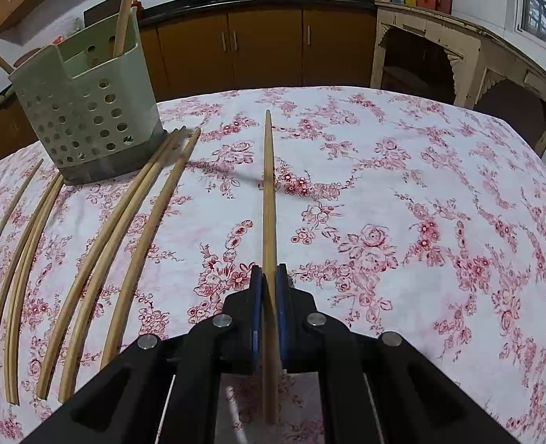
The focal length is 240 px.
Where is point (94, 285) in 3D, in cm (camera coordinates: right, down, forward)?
(-11.6, 4.3, 12.4)

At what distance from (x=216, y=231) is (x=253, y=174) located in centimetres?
5.8

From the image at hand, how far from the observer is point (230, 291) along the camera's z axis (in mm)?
127

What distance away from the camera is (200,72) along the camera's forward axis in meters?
1.101

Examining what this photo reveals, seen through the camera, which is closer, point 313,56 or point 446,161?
point 446,161

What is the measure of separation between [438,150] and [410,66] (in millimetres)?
1252

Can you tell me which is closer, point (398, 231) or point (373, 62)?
point (398, 231)

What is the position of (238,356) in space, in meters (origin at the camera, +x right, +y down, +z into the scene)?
(-0.010, 0.039, 0.062)

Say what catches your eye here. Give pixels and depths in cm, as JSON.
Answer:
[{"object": "utensil holder", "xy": [92, 113], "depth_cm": 14.3}, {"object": "brown cabinets", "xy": [270, 46], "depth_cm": 102.1}, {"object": "white cloth", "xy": [427, 192], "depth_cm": 17.0}]

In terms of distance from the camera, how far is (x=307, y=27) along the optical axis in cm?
93.4

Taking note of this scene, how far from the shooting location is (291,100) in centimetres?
26.8

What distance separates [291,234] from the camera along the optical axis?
0.150 m

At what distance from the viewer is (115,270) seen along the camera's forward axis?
5.28 inches

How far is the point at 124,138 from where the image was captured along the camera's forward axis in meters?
0.173

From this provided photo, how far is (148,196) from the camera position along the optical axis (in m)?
0.175

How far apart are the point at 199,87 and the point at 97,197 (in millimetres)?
1262

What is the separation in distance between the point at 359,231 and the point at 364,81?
1415 millimetres
